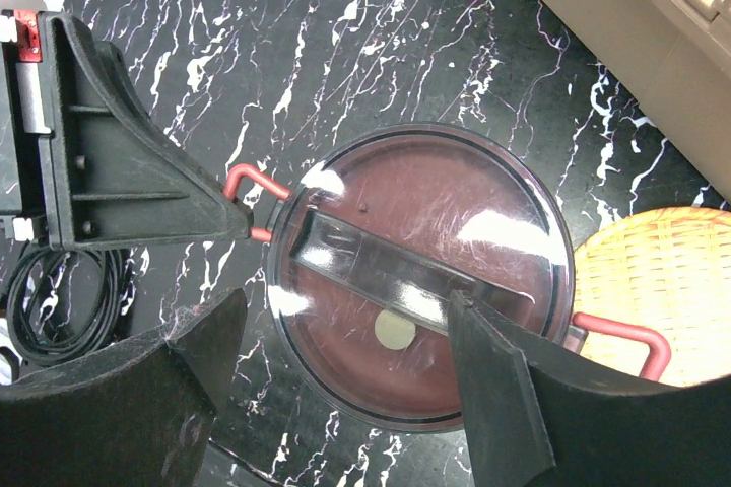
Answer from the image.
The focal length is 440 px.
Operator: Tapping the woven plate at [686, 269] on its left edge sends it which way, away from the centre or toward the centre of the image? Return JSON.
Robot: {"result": "away from the centre"}
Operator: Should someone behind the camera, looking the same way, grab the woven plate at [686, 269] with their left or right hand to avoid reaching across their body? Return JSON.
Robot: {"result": "right"}
